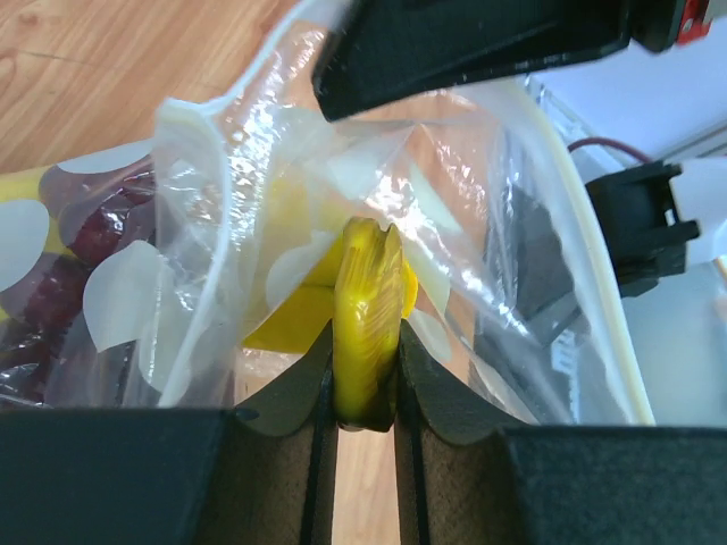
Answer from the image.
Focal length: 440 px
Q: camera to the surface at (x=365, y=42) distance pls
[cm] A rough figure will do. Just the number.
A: 11
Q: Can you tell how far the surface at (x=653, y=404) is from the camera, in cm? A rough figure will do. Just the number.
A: 49
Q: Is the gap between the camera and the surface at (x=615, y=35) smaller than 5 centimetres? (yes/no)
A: No
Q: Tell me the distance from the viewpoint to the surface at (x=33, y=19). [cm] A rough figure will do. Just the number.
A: 26
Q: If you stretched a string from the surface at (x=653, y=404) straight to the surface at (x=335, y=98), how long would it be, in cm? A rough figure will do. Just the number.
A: 53
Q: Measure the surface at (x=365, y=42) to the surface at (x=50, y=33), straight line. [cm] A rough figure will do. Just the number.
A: 26
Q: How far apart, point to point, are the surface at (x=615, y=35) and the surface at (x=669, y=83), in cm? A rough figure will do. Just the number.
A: 56
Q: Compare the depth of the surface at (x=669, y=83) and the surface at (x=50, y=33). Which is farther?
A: surface at (x=669, y=83)
